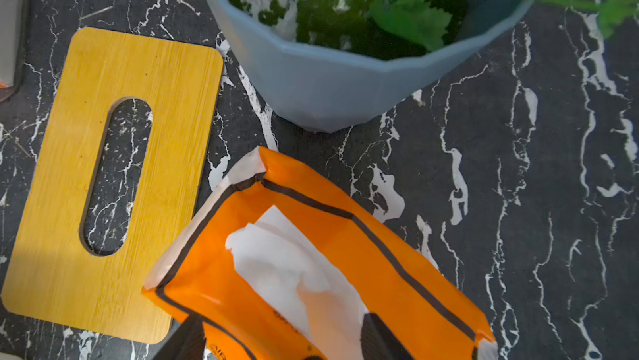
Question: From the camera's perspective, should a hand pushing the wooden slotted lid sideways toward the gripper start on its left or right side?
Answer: left

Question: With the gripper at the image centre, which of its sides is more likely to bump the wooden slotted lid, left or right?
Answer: left

